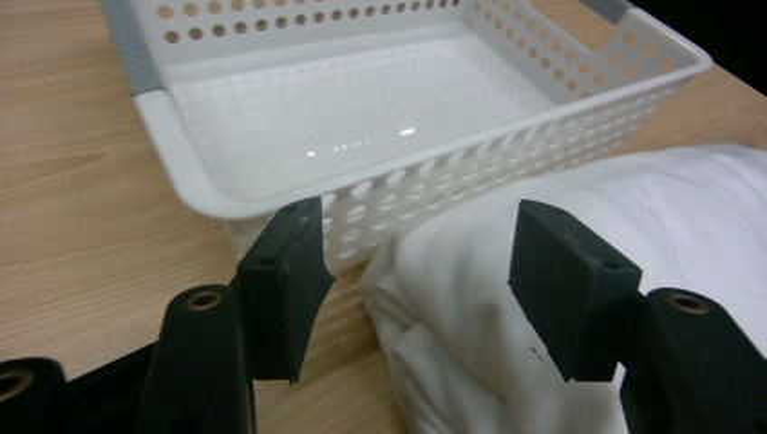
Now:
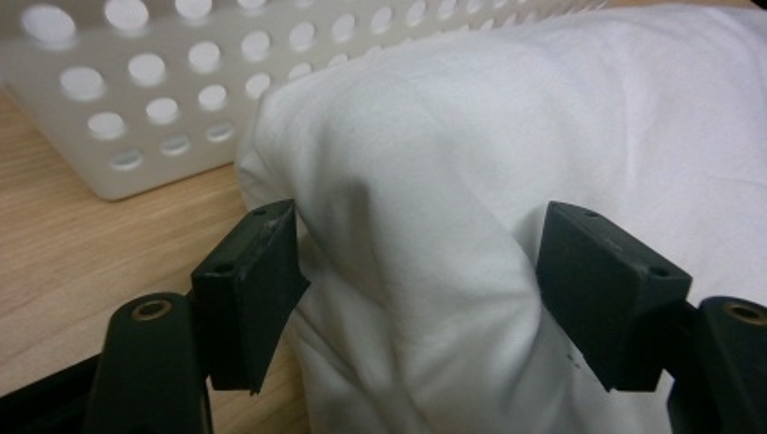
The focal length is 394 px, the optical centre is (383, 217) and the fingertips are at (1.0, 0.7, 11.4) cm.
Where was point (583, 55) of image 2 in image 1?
[630, 199]
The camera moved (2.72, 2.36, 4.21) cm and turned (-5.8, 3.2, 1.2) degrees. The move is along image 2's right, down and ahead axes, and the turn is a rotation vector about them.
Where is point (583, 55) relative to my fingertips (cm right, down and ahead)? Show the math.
In image 1: (630, 199)
Lens distortion: small
With the camera's turn undone = (630, 199) rotated by (5.8, -3.2, -1.2) degrees = (602, 155)
Parallax in y = 155 − 55 = 100 px
Pixels from centre = 155 − 217 = -62 px
Depth = (focal length × move down − pixels from centre × move ahead) ÷ parallax = (394 × 2.36 − (-62) × 4.21) ÷ 100 = (929.84 − (-261.02)) ÷ 100 = 1190.86 ÷ 100 = 11.9 cm
Right of the camera = (x − centre x) × depth ÷ focal length = (583 − 383) × 11.9 ÷ 394 = 6.0 cm
Down from the camera = (y − centre y) × depth ÷ focal length = (55 − 217) × 11.9 ÷ 394 = -4.9 cm
Offset = (right, down, depth) − fingertips = (6.0, -4.9, 11.9) − (1.0, 0.7, 11.4) = (5.0, -5.6, 0.5) cm
Between the fingers? no
